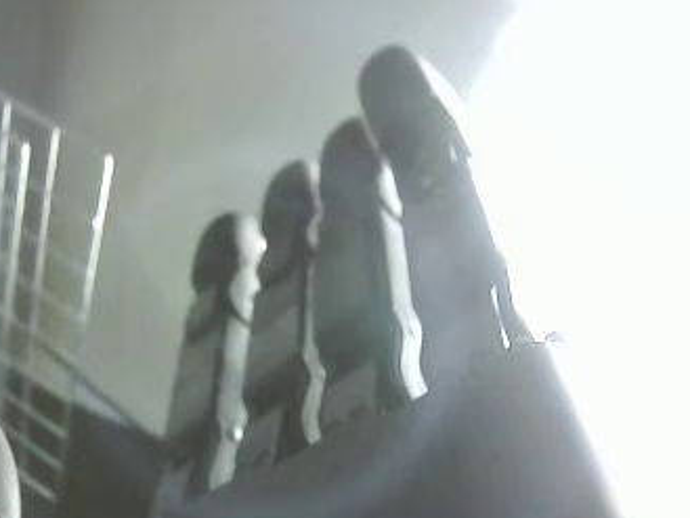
The depth of point column 223, row 84 is 0.461 m.
Measured from the camera, point column 619, row 225 is 0.477 m away.
Looking through the camera, point column 527, row 68 is about 0.439 m away.
